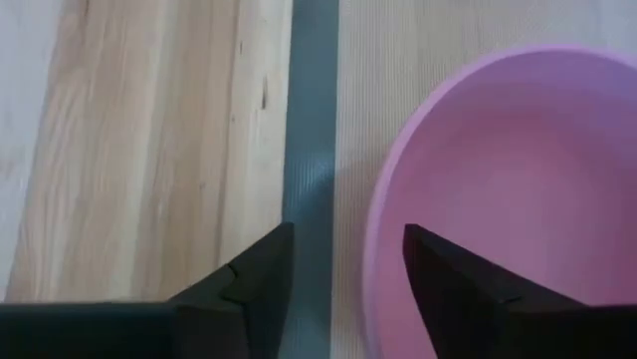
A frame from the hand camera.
Is the pink bowl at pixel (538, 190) inside 4 centimeters of the manipulator's finger tips? Return a boolean.
=> False
